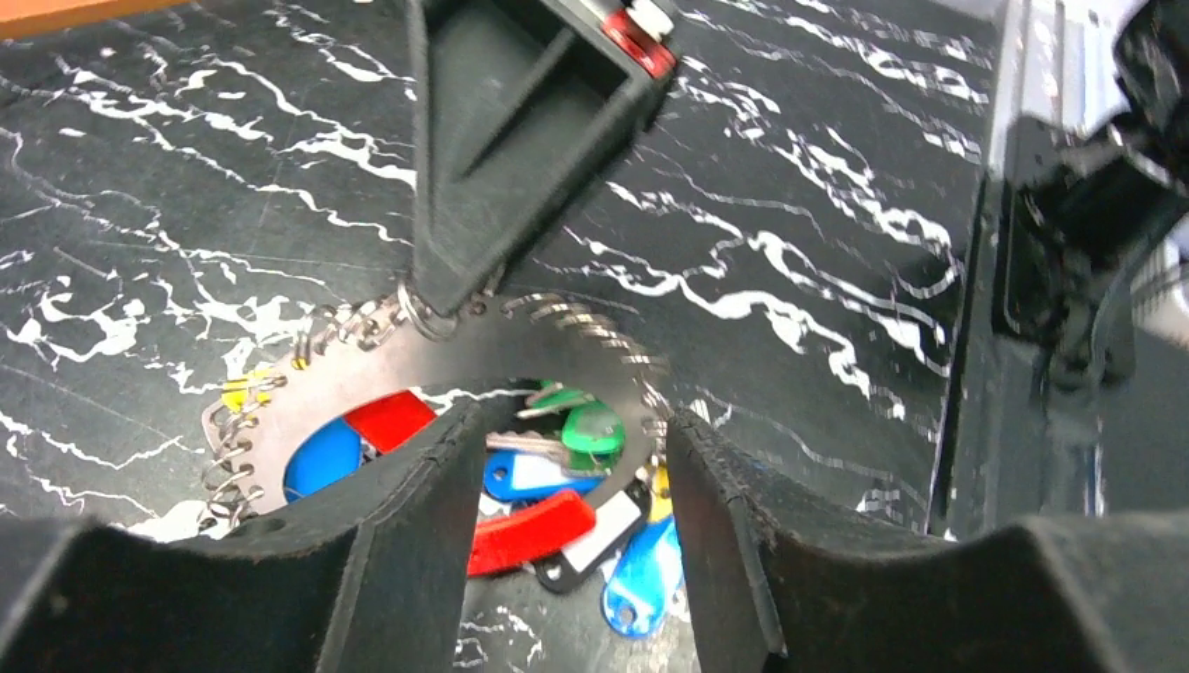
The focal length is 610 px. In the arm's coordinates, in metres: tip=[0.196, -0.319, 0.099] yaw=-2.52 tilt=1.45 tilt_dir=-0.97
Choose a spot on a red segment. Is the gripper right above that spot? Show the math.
Red segment: at (522, 536)
Going straight down, the gripper lands at: (540, 500)
Gap right in the image ~ -0.006 m
Gap up in the image ~ -0.012 m
Image right, in the arm's axes = (cos(yaw), sin(yaw)) = (cos(-2.52), sin(-2.52)) = (-0.813, -0.582)
Image up, in the arm's axes = (-sin(yaw), cos(yaw)) = (0.582, -0.813)
Move = gap right * image right + gap up * image up = -0.006 * (-0.813, -0.582) + (-0.012) * (0.582, -0.813) = (-0.002, 0.013) m
Goal = tip + move = (0.196, -0.319) + (-0.002, 0.013) = (0.194, -0.306) m
Distance to move = sqrt((-0.002)**2 + 0.013**2) = 0.013 m
Lined up (within 0.02 m)? 0.013 < 0.02, so yes
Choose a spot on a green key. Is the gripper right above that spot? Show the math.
Green key: at (592, 431)
Going straight down, the gripper lands at: (540, 500)
Gap right in the image ~ 0.016 m
Gap up in the image ~ 0.023 m
Image right, in the arm's axes = (cos(yaw), sin(yaw)) = (cos(-2.52), sin(-2.52)) = (-0.813, -0.582)
Image up, in the arm's axes = (-sin(yaw), cos(yaw)) = (0.582, -0.813)
Move = gap right * image right + gap up * image up = 0.016 * (-0.813, -0.582) + 0.023 * (0.582, -0.813) = (0.000, -0.028) m
Goal = tip + move = (0.196, -0.319) + (0.000, -0.028) = (0.196, -0.347) m
Distance to move = sqrt(0.000**2 + (-0.028)**2) = 0.028 m
Lined up (within 0.02 m)? 0.028 >= 0.02, so no
